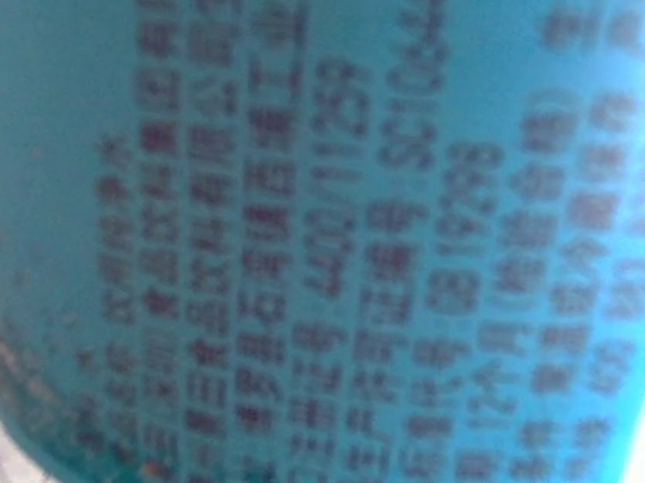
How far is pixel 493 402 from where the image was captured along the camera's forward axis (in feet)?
0.18

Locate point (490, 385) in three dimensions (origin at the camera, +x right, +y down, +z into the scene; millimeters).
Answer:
(15, 13, 55)

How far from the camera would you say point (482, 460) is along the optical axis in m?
0.06

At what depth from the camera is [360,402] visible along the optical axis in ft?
0.18

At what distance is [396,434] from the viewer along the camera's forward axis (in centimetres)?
5.6

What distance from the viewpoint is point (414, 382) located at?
5.6cm

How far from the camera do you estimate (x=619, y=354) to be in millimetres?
54

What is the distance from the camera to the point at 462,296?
54 mm

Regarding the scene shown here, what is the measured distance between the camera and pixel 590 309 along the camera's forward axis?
0.05 meters

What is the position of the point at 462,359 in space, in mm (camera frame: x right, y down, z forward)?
(13, 11, 55)

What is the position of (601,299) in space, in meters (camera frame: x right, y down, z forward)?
(0.025, 0.005, 0.054)

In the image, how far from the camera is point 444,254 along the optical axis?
2.12 inches
